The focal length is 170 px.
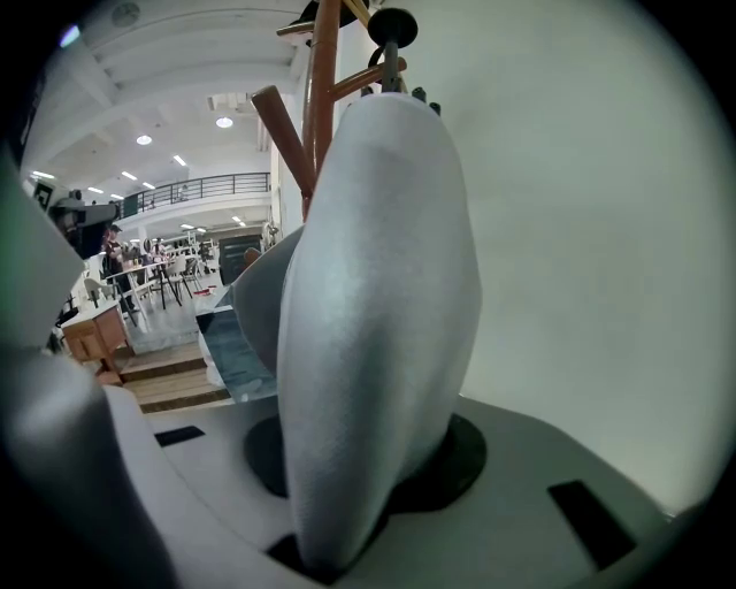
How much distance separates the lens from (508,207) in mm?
308

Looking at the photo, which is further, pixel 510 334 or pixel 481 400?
pixel 481 400

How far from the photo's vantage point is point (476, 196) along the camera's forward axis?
14.33 inches

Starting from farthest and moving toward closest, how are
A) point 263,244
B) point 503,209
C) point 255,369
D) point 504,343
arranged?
point 263,244 > point 255,369 > point 504,343 > point 503,209

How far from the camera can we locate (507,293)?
35.0cm

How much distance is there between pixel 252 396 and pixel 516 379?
0.85 metres

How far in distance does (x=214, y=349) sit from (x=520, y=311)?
89.2 centimetres

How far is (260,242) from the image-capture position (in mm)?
1796

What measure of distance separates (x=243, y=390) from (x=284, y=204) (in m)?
2.34

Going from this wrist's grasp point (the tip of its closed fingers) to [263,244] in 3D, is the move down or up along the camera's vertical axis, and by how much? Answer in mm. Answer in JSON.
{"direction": "up", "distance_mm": 655}

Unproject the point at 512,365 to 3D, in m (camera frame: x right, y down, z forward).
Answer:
(0.365, 0.182, 0.351)

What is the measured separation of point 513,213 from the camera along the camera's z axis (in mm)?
302

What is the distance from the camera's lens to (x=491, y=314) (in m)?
0.39

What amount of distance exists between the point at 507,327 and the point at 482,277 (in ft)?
0.46

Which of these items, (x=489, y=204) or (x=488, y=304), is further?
(x=488, y=304)

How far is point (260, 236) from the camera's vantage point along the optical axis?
1.78 meters

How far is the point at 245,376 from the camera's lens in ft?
1.71

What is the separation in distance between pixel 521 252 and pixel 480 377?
363mm

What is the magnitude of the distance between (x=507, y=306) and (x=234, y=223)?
7.64 meters

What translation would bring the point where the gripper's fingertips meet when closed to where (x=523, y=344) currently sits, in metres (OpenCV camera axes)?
(0.376, 0.068, 0.219)

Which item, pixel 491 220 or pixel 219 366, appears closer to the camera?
pixel 491 220

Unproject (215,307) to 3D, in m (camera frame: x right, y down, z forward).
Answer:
(-0.526, 0.048, 0.484)

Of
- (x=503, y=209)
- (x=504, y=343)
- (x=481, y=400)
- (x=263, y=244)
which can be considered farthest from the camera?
(x=263, y=244)

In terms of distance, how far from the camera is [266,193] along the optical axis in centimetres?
549.0

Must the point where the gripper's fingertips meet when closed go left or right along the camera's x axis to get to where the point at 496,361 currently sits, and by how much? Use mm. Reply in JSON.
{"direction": "right", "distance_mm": 349}

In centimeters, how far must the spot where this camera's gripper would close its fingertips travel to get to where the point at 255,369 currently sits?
63.1

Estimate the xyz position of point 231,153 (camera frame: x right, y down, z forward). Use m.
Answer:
(-4.870, -4.986, 4.199)
